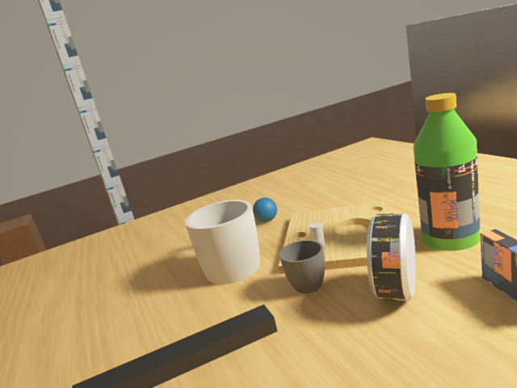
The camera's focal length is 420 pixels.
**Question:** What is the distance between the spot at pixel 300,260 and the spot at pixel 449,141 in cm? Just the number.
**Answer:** 20

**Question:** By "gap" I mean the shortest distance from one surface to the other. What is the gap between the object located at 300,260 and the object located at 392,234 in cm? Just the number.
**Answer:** 6

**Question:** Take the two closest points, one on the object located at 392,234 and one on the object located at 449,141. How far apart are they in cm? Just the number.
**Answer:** 5

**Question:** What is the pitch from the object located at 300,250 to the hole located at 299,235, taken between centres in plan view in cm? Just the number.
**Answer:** 11

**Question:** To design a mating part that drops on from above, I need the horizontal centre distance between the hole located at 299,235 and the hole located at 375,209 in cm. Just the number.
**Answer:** 12

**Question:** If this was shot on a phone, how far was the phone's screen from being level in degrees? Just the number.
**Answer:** 71

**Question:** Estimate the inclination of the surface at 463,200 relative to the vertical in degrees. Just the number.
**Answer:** 0

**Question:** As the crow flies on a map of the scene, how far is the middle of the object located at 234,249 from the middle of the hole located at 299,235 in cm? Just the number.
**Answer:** 10

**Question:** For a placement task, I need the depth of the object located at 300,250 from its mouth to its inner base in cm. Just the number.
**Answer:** 4

